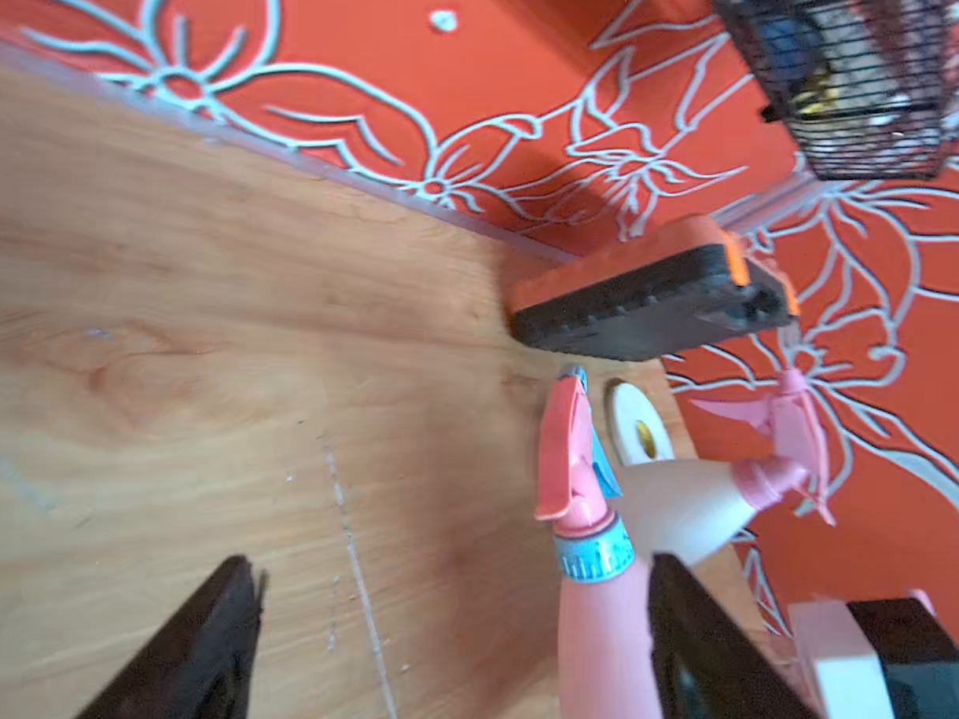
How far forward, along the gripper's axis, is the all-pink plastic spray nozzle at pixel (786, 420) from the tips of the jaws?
0.208 m
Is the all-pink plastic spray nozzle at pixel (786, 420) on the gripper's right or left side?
right
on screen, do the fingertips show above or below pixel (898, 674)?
above
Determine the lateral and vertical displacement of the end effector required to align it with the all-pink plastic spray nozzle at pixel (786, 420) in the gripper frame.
right by 0.215 m, down by 0.144 m
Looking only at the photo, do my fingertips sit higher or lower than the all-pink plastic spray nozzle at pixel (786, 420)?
lower
